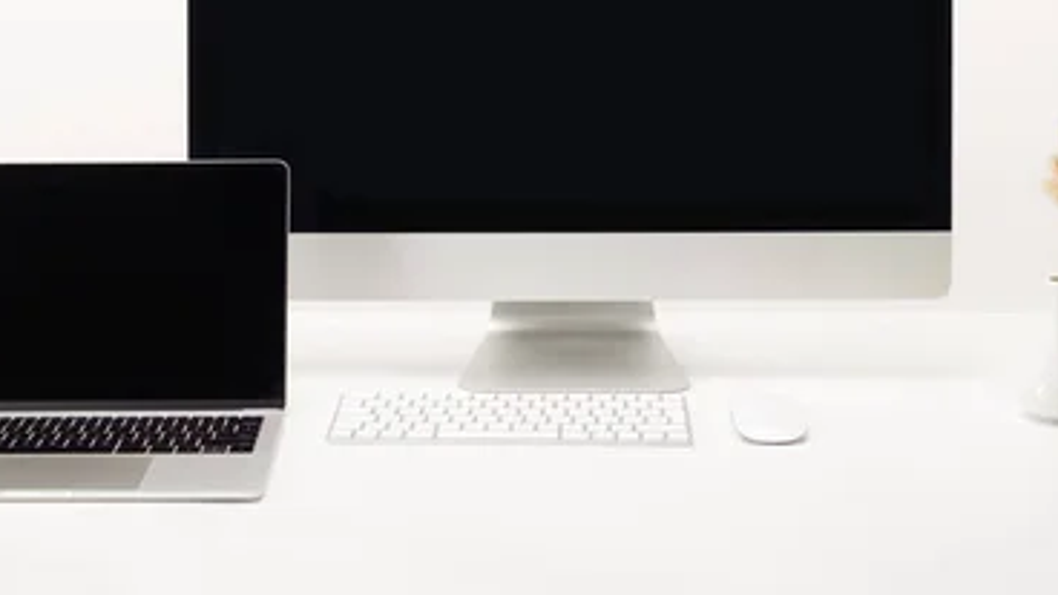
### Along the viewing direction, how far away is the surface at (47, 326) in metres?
Roughly 1.74 meters

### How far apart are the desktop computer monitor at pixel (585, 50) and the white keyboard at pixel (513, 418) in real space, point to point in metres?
Roughly 0.29 meters

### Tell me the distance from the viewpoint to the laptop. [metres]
Roughly 1.74 meters

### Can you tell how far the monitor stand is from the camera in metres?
Roughly 1.87 meters

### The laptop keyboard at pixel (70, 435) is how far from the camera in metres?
Roughly 1.67 meters

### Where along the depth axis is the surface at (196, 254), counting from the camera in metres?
Roughly 1.75 meters

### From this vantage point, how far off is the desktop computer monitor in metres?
Roughly 1.81 meters

